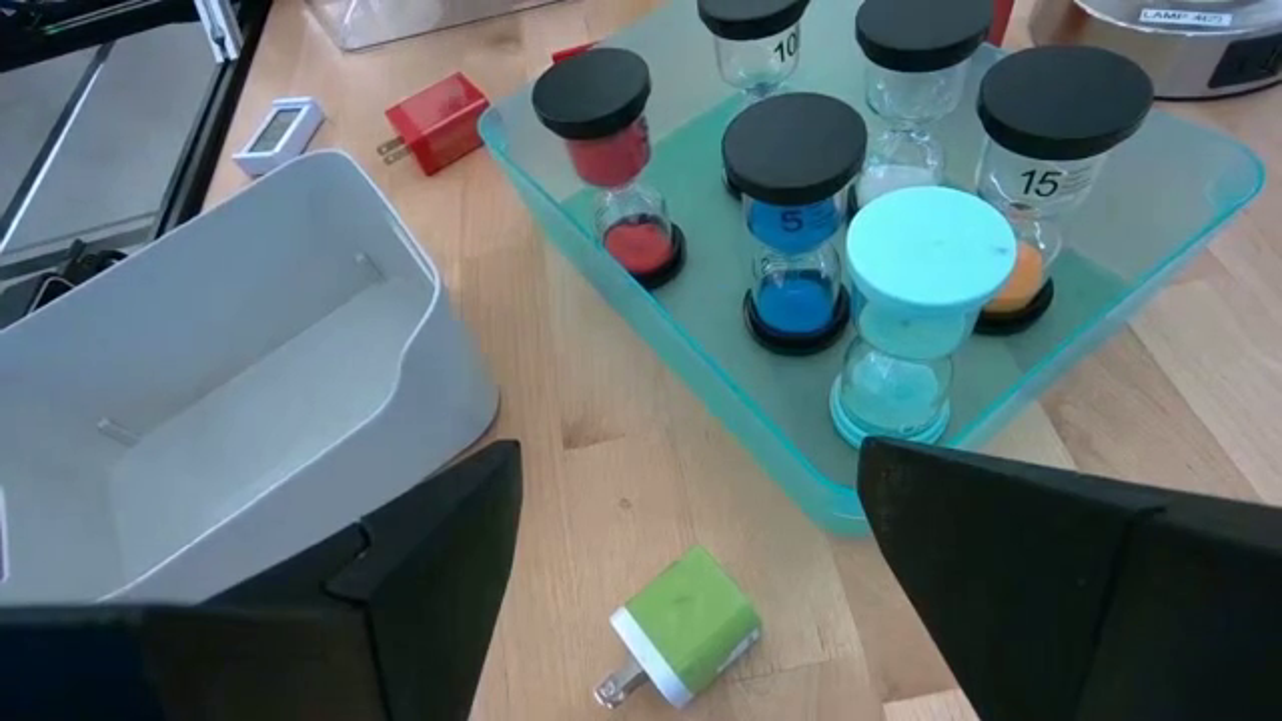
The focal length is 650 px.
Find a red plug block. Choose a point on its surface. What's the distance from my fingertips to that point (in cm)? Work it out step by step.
Where the fingertips would meet: at (702, 469), depth ~ 10.9 cm
Red plug block: at (433, 117), depth ~ 39.2 cm
Forward = object depth - fingertip depth = 39.2 - 10.9 = 28.3 cm
Right of the fingertips ~ -13.5 cm
Down from the fingertips ~ -16.4 cm
Distance = sqrt(forward**2 + right**2 + down**2) = sqrt(28.3**2 + (-13.5)**2 + (-16.4)**2) = 35.4 cm
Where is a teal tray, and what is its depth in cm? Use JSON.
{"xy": [1182, 179], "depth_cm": 22.9}
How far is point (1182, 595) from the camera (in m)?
0.051
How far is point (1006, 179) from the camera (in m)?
0.213
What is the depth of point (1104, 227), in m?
0.266
